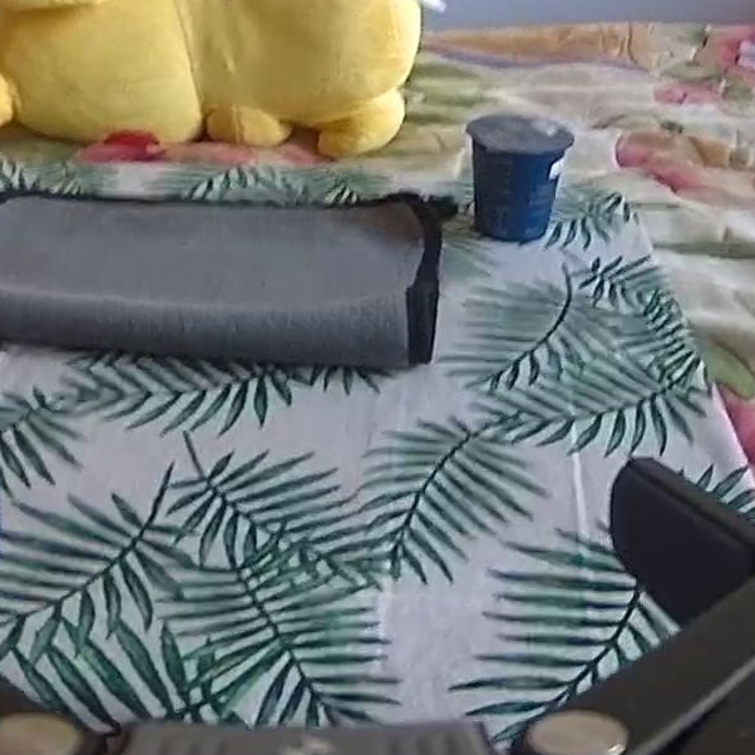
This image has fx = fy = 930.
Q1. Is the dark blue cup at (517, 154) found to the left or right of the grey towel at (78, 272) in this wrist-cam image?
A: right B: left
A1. A

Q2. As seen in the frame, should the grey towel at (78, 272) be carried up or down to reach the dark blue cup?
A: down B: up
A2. B

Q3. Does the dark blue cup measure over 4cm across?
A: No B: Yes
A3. B

